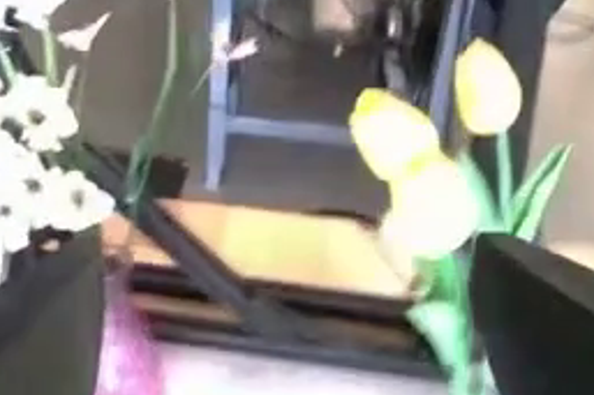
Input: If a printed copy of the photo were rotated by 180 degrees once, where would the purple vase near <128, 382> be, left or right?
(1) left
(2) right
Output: (2) right
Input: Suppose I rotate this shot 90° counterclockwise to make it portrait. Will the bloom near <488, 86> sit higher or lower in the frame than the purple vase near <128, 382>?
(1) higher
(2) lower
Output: (1) higher
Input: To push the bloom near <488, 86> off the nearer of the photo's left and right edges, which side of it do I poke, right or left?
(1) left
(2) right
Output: (1) left
